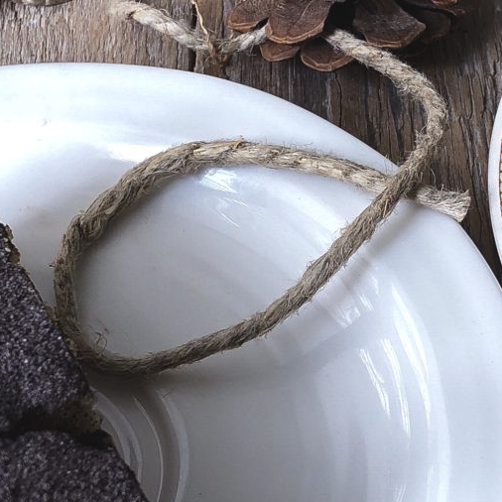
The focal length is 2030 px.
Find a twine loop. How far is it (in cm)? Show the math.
Location: (272, 159)
Endpoints: (60, 325), (446, 117)
Span in pixels = sqrt((446 - 60)^2 + (325 - 117)^2) = 438 px
True span ≈ 9.3 cm
Depth = focal length * true span / span in pixels = 2030 * 9.3 / 438 = 43.1 cm
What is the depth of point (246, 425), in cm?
41.1
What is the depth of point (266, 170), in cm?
44.4
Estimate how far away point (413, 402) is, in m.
0.407
